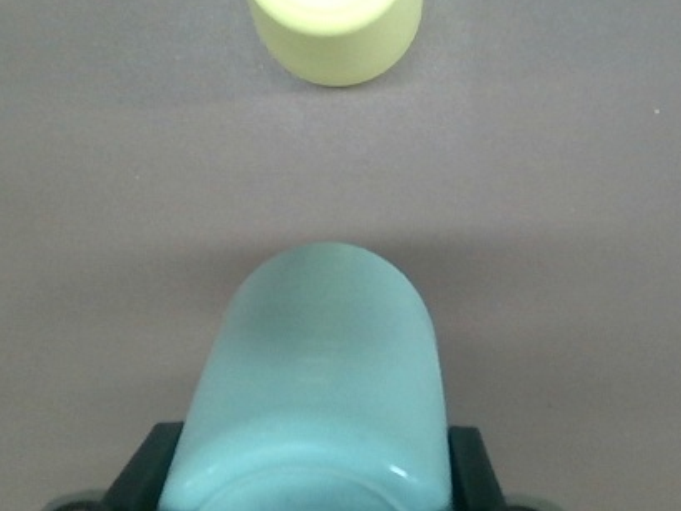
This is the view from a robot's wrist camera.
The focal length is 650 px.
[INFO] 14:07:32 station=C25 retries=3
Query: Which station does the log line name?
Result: Station C25
Query: From this vantage point, how far off is the spot at pixel [235, 263] (m)?
Result: 0.304
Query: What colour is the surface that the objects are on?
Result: The surface is grey.
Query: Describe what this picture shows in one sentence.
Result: A light blue, cup-like object is held between dark gripper fingers above a plain grey surface, with a pale yellow-green rounded object partly in view at the top.
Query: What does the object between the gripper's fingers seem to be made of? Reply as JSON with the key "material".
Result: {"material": "plastic"}
